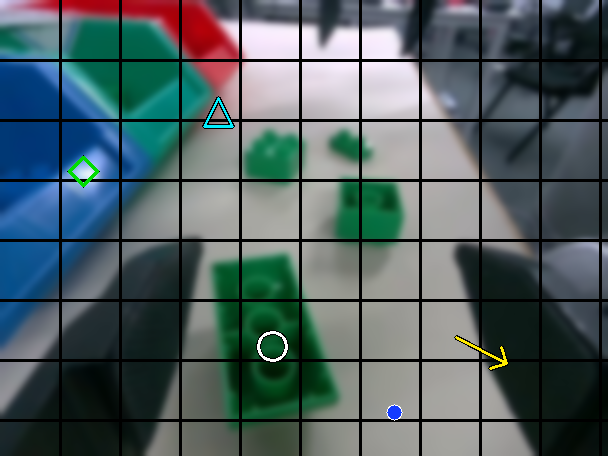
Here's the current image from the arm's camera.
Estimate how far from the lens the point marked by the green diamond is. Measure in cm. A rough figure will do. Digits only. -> 15
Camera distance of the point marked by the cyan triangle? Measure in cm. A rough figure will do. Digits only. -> 33
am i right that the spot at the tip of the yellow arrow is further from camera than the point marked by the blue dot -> no
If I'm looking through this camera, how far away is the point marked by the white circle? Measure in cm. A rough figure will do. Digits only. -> 11
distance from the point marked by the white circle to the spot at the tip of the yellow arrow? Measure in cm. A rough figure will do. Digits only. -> 6
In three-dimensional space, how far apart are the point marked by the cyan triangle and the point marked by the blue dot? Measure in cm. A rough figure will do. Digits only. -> 28
